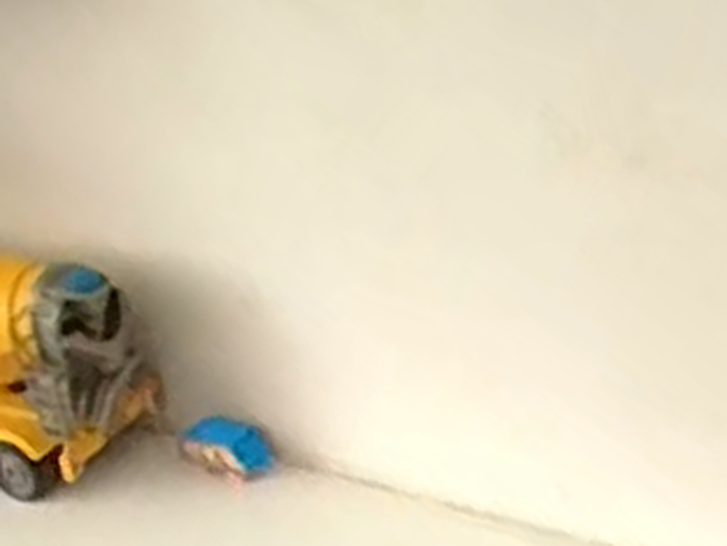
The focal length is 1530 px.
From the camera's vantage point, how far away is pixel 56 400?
89.3 cm

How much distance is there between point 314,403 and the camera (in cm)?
102.7

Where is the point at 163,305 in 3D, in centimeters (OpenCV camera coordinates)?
(-13.0, 2.2, 101.8)

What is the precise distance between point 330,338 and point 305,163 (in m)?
0.153

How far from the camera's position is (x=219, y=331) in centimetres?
101.9

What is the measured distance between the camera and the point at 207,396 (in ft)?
3.449

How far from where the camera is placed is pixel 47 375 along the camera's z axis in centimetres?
88.9

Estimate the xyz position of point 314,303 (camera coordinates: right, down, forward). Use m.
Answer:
(-0.030, 0.019, 0.963)

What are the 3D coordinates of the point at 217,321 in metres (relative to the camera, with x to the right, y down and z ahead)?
(-0.095, 0.032, 1.011)

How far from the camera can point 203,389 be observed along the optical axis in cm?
105.3

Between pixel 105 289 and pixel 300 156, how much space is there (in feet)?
0.440

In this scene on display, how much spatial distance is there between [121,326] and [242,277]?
0.109m

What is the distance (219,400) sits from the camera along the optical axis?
1.051m

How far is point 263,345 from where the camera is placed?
1014mm

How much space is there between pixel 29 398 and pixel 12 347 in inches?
1.31

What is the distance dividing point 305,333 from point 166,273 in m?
0.097

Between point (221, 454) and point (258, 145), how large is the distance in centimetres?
18.5

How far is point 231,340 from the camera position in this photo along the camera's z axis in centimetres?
101.8
